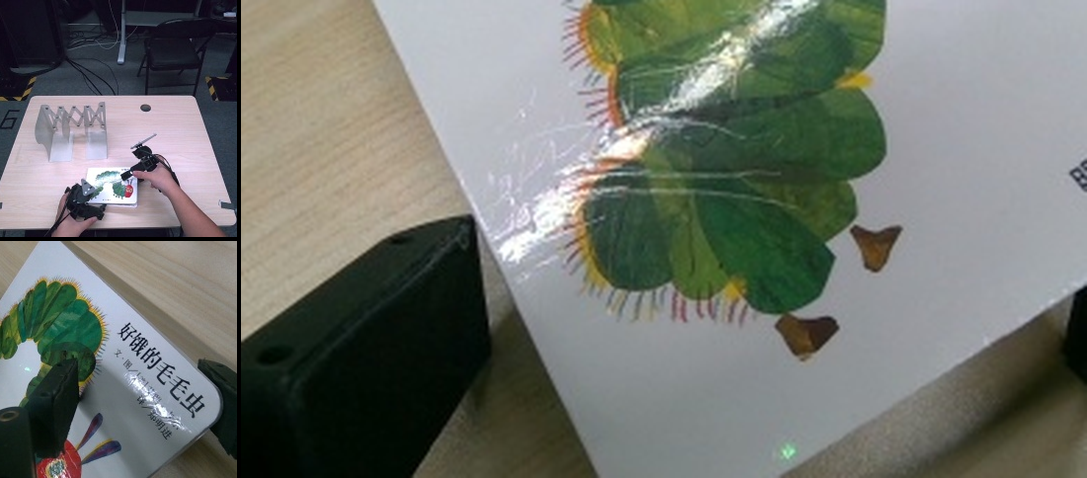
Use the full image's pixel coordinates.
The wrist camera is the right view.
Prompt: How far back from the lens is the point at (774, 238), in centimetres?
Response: 7.6 cm.

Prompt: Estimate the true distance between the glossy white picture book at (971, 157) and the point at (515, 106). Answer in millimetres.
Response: 62 mm.

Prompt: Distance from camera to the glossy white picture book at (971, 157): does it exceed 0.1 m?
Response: No.

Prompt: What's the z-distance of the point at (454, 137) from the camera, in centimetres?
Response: 8.9 cm.

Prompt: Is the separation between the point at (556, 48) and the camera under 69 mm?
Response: No.

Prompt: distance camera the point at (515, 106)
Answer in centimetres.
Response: 8.7 cm.

